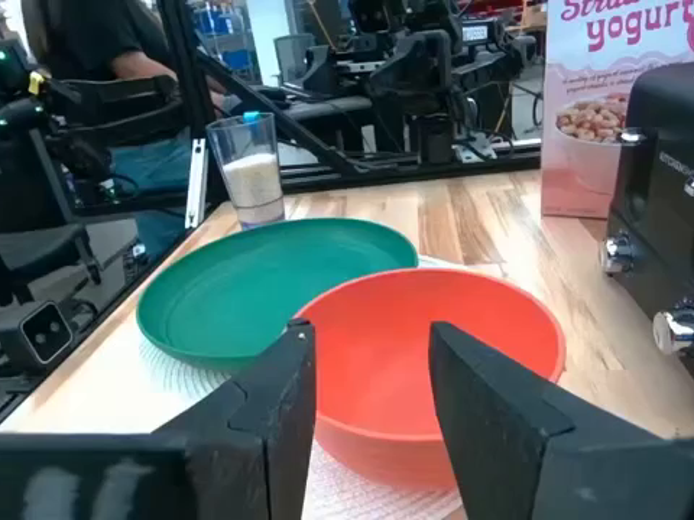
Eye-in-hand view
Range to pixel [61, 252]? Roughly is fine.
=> I'd estimate 163 cm.
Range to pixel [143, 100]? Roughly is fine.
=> I'd estimate 85 cm.
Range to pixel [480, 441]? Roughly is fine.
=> I'd estimate 8 cm.
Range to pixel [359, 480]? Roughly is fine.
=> I'd estimate 26 cm.
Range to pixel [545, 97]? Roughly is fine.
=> I'd estimate 51 cm.
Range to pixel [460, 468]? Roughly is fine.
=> I'd estimate 9 cm.
